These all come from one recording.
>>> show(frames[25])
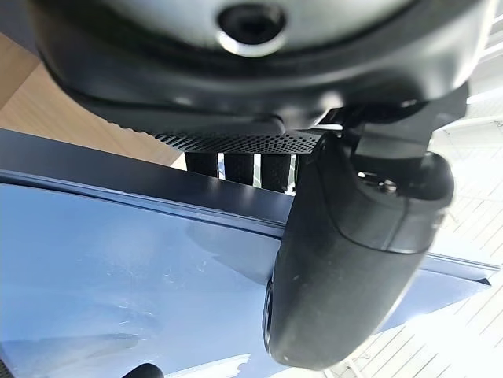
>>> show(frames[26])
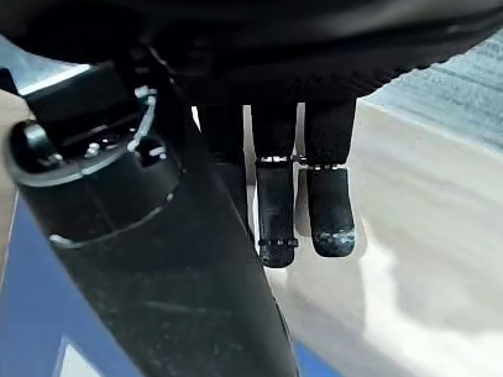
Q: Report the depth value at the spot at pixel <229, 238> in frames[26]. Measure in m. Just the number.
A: 0.07
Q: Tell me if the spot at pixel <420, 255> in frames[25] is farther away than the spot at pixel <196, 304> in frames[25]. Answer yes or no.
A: no
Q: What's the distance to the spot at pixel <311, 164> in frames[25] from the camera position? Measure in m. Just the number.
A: 0.07
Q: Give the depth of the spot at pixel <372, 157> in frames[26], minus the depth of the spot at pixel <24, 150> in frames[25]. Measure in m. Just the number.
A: 0.08
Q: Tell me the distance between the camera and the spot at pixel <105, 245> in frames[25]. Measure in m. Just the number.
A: 0.11
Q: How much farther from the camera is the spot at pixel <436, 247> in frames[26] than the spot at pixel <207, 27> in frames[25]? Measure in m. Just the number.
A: 0.12
